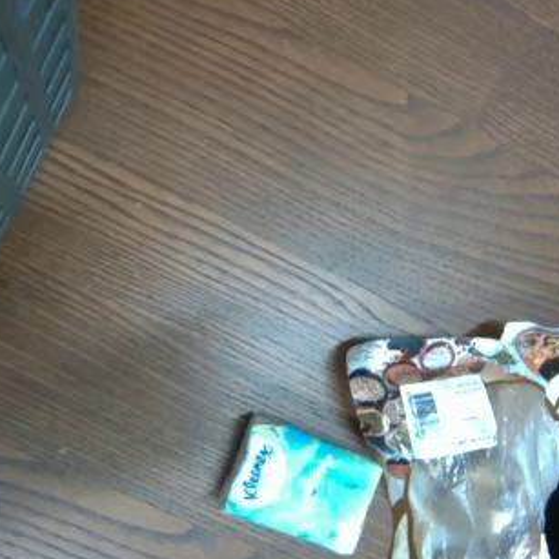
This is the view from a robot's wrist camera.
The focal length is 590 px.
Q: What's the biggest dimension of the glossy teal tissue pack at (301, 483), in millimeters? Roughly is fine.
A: 75 millimetres
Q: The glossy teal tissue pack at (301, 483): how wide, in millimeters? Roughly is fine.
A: 52 millimetres
